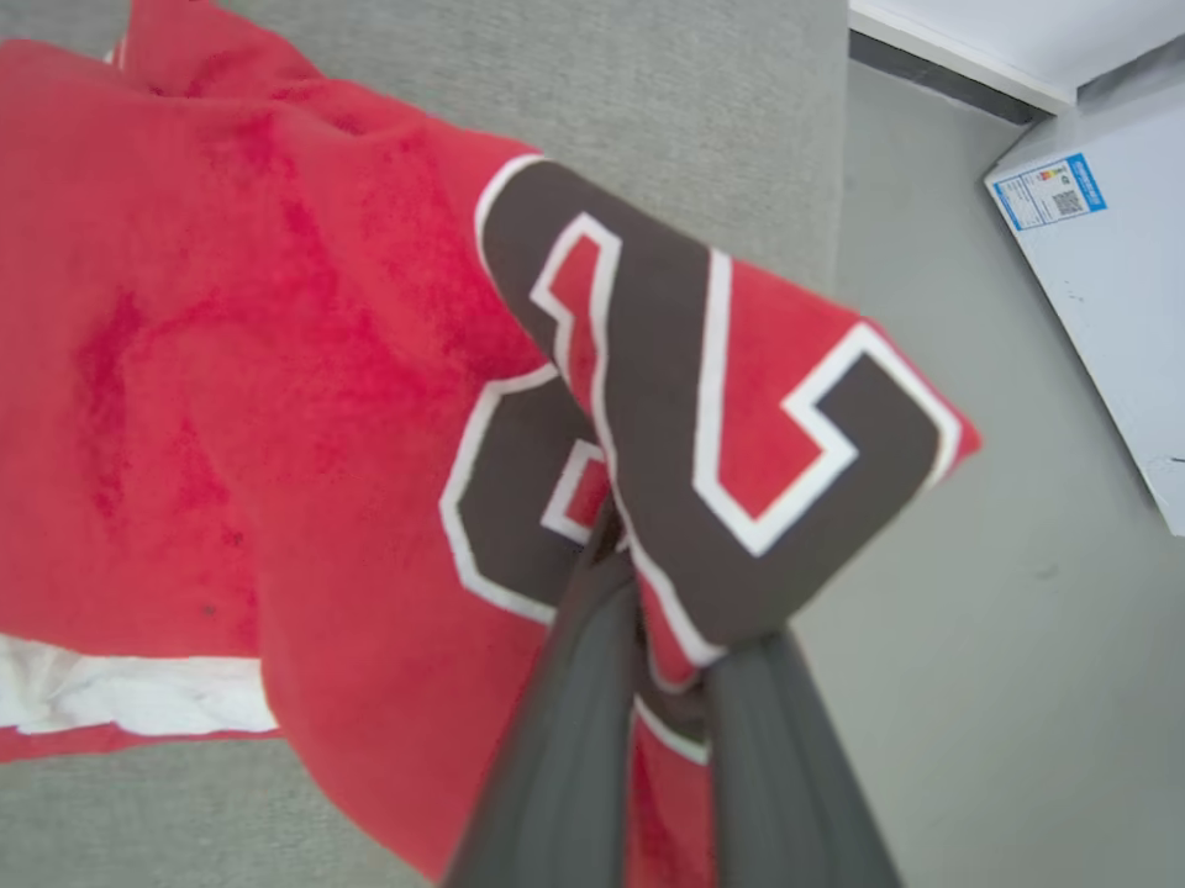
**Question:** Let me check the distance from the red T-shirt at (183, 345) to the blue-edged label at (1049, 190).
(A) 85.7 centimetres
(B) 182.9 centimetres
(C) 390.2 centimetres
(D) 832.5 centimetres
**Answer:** (A)

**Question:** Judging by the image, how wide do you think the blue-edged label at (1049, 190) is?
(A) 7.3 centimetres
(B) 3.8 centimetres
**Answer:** (A)

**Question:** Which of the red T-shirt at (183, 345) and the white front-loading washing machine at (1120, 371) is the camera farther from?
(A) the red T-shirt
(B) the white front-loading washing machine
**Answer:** (B)

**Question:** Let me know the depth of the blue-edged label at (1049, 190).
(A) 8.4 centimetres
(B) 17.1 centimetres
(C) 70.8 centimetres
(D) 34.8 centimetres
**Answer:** (C)

